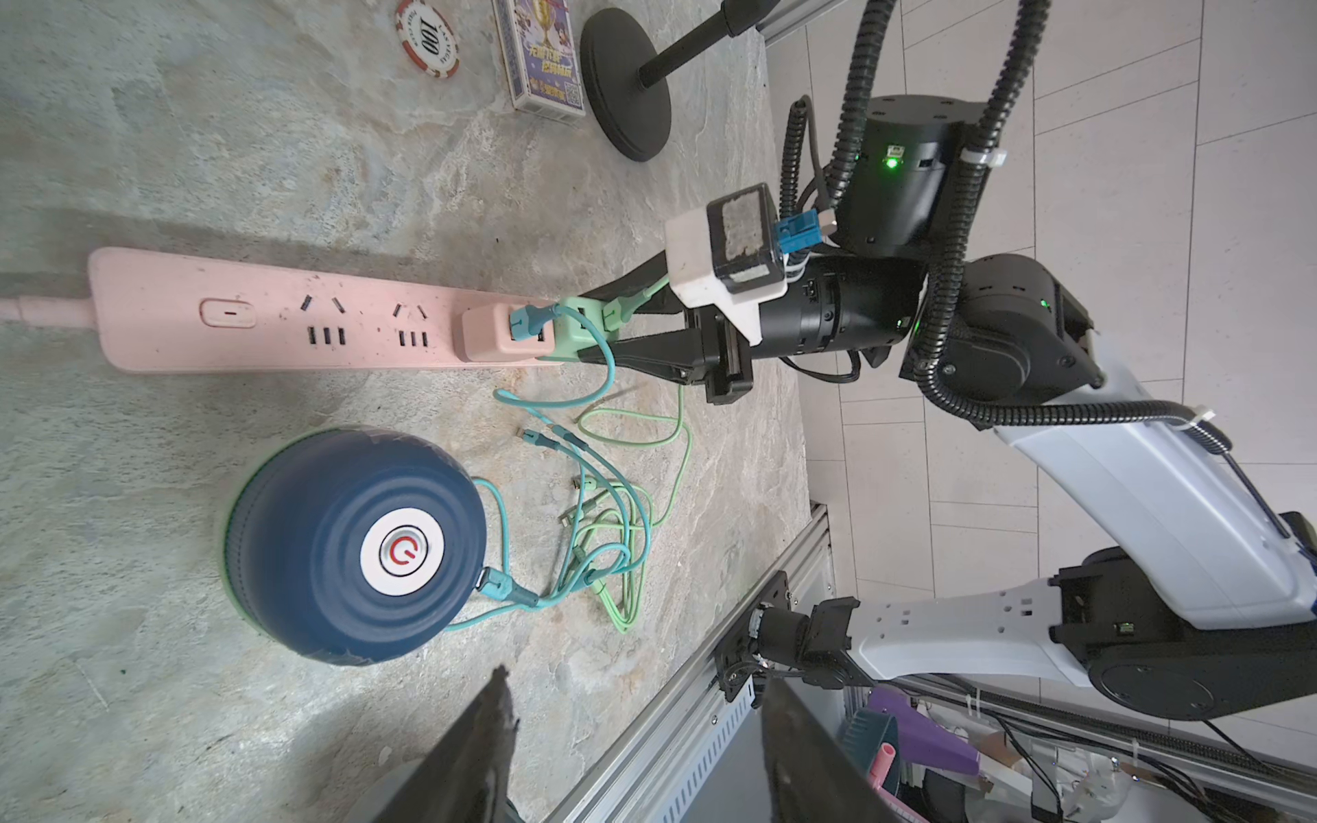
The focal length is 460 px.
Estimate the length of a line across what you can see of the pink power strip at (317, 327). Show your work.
Actual size ≈ 4.4 cm
Opposite edges: (313, 369), (324, 273)
Apparent size = √((324 − 313)² + (369 − 273)²) = 97 px
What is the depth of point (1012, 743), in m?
0.722
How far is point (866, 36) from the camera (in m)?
0.165
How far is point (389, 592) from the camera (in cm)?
16.2
